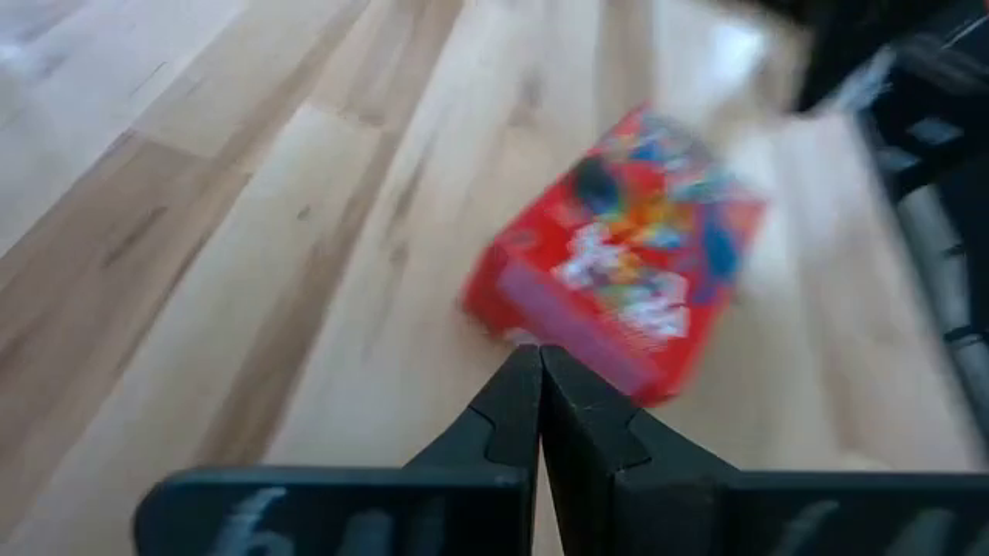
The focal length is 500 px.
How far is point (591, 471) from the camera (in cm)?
6.8
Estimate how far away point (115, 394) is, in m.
0.135
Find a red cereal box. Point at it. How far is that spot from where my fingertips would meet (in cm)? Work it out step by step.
Where the fingertips would meet: at (543, 370), depth ~ 11.0 cm
Red cereal box: at (603, 278), depth ~ 16.5 cm
Ahead = object depth - fingertip depth = 16.5 - 11.0 = 5.5 cm
Right of the fingertips ~ 2.5 cm
Down from the fingertips ~ -2.0 cm
Total distance = sqrt(ahead**2 + right**2 + down**2) = sqrt(5.5**2 + 2.5**2 + (-2.0)**2) = 6.4 cm
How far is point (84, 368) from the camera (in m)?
0.136
